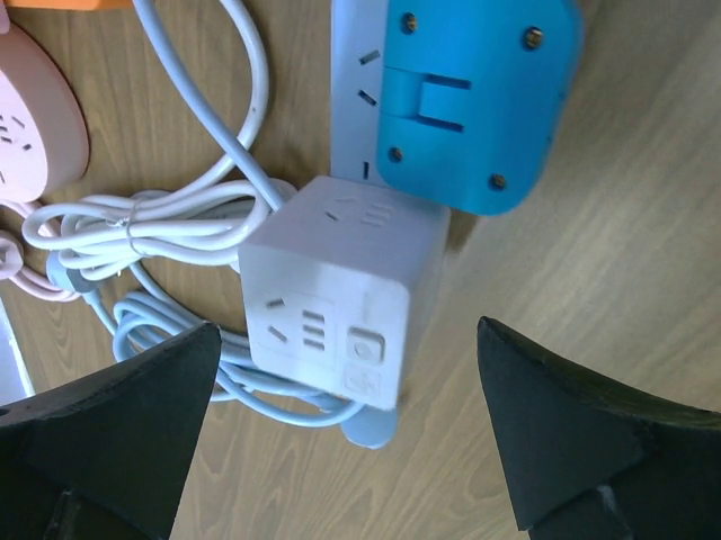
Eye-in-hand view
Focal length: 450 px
**Question:** If this image were displayed normally, would the bright blue plug at (479, 72) show up on the right or left half?
**Answer:** right

**Question:** With only rightward moves allowed in the camera's view, which of the bright blue plug at (479, 72) or the white cube adapter at (341, 267) should be moved to close the gap between them?
**Answer:** the white cube adapter

